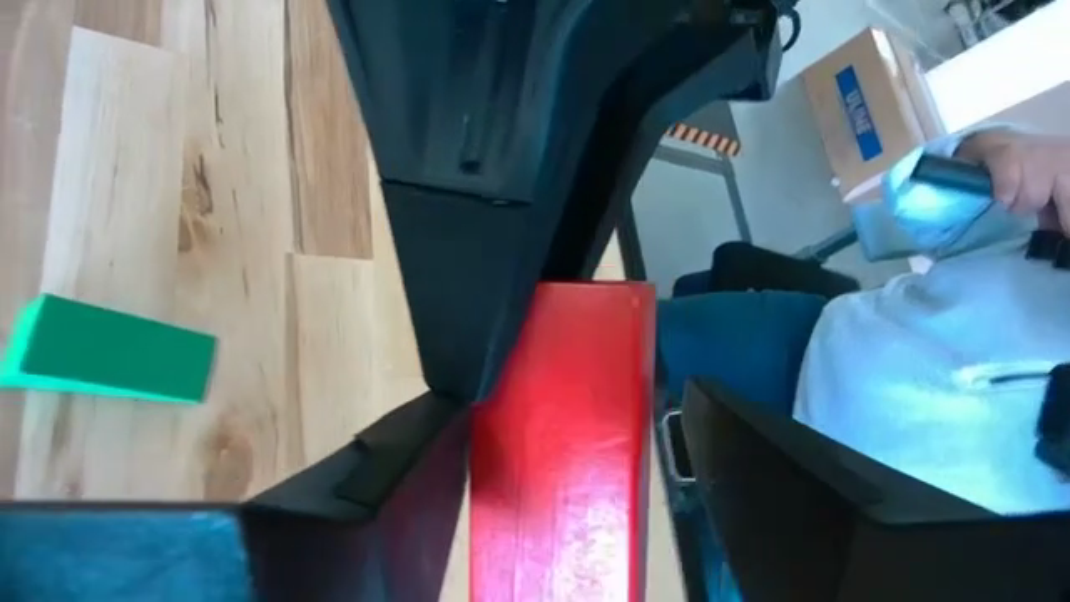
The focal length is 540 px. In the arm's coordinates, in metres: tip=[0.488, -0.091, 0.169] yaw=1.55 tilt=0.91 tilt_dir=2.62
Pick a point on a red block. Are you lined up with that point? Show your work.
Red block: at (562, 420)
Going straight down, the gripper lands at: (588, 400)
Error right in the picture: about -0.011 m
Error up in the picture: about -0.007 m
Picture right, in the arm's axes = (cos(yaw), sin(yaw)) = (cos(1.55), sin(1.55)) = (0.021, 1.000)
Picture up, in the arm's axes = (-sin(yaw), cos(yaw)) = (-1.000, 0.021)
Move = error right * picture right + error up * picture up = -0.011 * (0.021, 1.000) + (-0.007) * (-1.000, 0.021) = (0.007, -0.011) m
Goal = tip + move = (0.488, -0.091) + (0.007, -0.011) = (0.495, -0.102) m
Length of the move = sqrt(0.007^2 + (-0.011)^2) = 0.013 m
Lined up (within 0.02 m)? 0.013 < 0.02, so yes
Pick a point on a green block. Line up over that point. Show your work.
Green block: at (91, 350)
Going straight down, the gripper lands at: (588, 400)
Error right in the picture: about -0.108 m
Error up in the picture: about 0.038 m
Picture right, in the arm's axes = (cos(yaw), sin(yaw)) = (cos(1.55), sin(1.55)) = (0.021, 1.000)
Picture up, in the arm's axes = (-sin(yaw), cos(yaw)) = (-1.000, 0.021)
Move = error right * picture right + error up * picture up = -0.108 * (0.021, 1.000) + 0.038 * (-1.000, 0.021) = (-0.040, -0.107) m
Goal = tip + move = (0.488, -0.091) + (-0.040, -0.107) = (0.448, -0.198) m
Length of the move = sqrt((-0.040)^2 + (-0.107)^2) = 0.114 m
Lined up before moving (within 0.02 m)? 0.114 >= 0.02, so no
